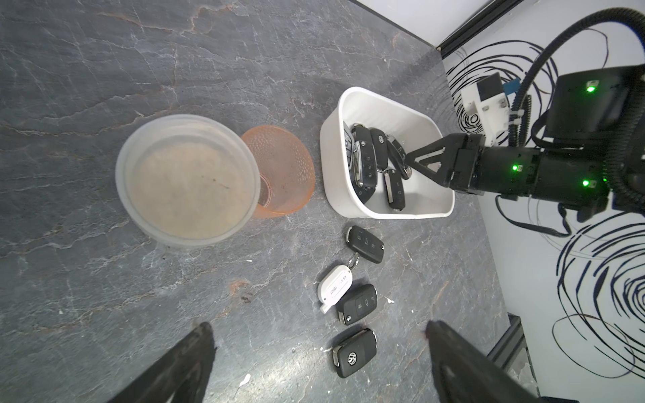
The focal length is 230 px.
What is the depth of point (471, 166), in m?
0.28
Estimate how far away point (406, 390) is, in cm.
32.8
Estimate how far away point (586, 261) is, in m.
0.49
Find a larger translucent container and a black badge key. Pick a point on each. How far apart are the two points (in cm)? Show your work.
Larger translucent container: pixel (186, 167), depth ≈ 11.3 cm
Black badge key: pixel (354, 351), depth ≈ 27.2 cm
Offset in the image plane ≈ 21.4 cm
Depth offset = 27.2 − 11.3 = 15.9 cm
Distance = √(offset in the image plane² + depth offset²) = √(21.4² + 15.9²) = 26.7 cm
